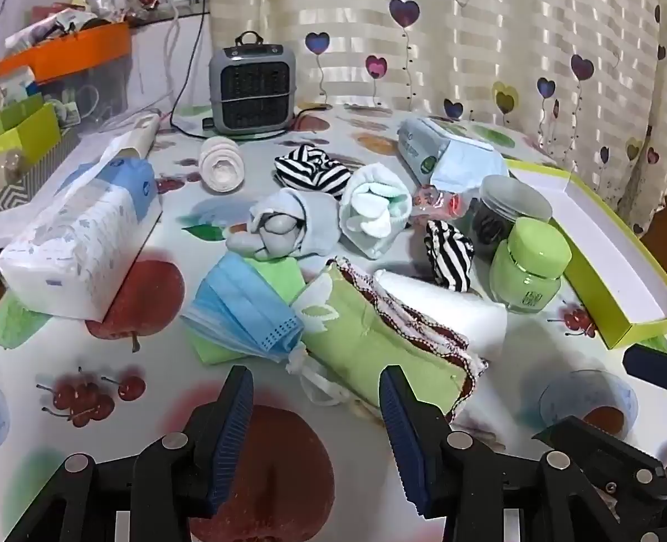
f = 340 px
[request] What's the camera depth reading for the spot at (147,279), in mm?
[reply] 238 millimeters
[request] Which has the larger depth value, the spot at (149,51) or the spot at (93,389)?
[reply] The spot at (149,51)
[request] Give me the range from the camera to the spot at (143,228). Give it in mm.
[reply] 261 millimeters
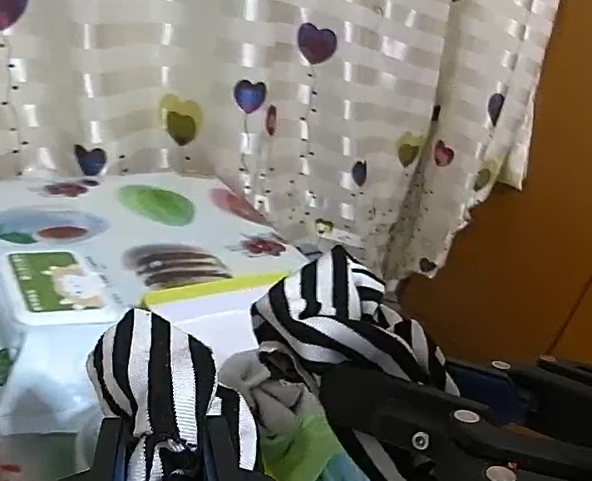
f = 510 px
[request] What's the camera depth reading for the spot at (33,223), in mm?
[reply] 467 millimeters
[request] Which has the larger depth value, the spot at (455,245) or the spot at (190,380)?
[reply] The spot at (455,245)
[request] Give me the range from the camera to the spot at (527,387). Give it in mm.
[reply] 153 millimeters
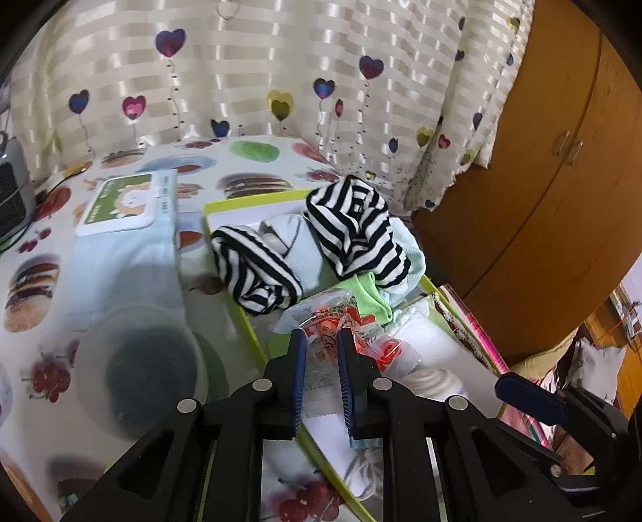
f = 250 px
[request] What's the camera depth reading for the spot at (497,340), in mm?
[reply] 763 millimeters
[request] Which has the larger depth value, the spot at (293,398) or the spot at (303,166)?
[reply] The spot at (303,166)
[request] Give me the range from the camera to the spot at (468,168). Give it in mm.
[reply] 721 millimeters
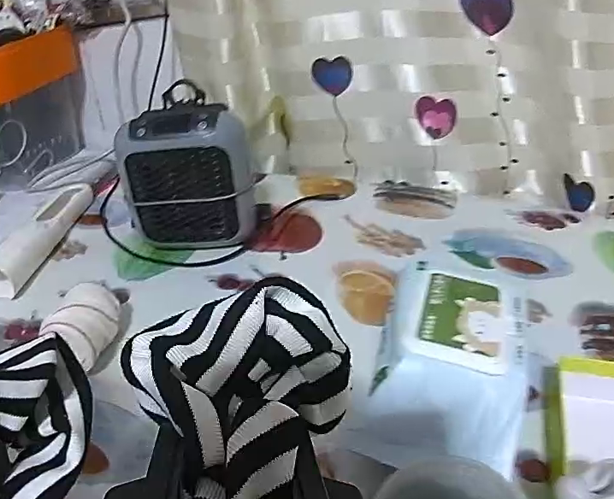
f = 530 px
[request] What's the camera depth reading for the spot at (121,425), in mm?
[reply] 313 millimeters
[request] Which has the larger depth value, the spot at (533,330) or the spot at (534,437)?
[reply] The spot at (533,330)
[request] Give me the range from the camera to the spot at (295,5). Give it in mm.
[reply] 550 millimeters
